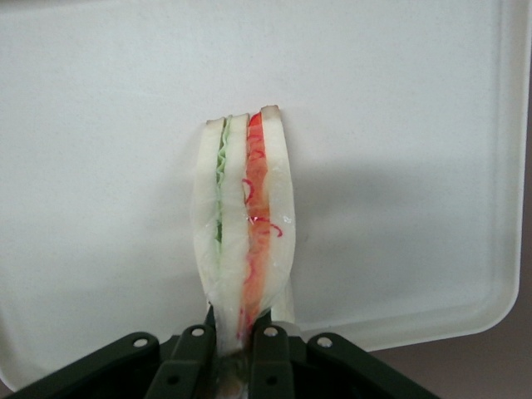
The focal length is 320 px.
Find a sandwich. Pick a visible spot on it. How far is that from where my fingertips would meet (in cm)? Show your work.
Where the fingertips would meet: at (244, 307), depth ≈ 16.3 cm
Sandwich: at (244, 224), depth ≈ 14.4 cm
Ahead = object depth - fingertip depth = 14.4 - 16.3 = -1.9 cm
Right of the fingertips ≈ 0.2 cm
Down from the fingertips ≈ -4.3 cm
Total distance = √(ahead² + right² + down²) = √((-1.9)² + 0.2² + (-4.3)²) = 4.7 cm
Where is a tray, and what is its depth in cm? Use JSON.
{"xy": [399, 125], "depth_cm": 21.2}
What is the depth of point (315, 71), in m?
0.202
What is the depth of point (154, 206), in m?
0.216
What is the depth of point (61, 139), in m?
0.203
